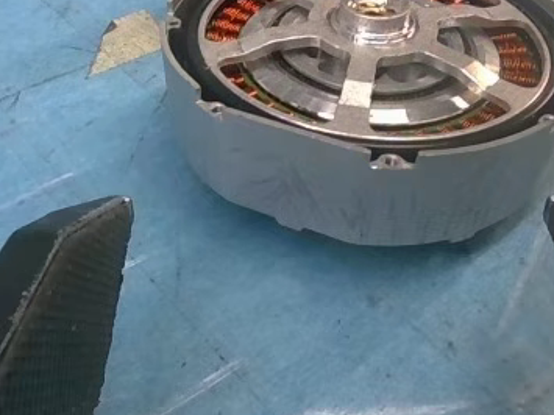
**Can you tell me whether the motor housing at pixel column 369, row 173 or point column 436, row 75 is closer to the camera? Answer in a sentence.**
Depth-wise, of the motor housing at pixel column 369, row 173 and point column 436, row 75, the nearer is the motor housing at pixel column 369, row 173.

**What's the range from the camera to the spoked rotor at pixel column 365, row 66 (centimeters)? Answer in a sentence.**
The spoked rotor at pixel column 365, row 66 has a depth from the camera of 12.6 cm.

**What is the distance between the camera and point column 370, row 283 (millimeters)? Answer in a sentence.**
In this image, the depth of point column 370, row 283 is roughly 127 mm.

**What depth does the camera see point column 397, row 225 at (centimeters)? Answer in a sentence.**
Point column 397, row 225 has a depth from the camera of 11.7 cm.

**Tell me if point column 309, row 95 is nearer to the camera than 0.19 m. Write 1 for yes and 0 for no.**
1

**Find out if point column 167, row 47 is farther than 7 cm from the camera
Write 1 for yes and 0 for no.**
1

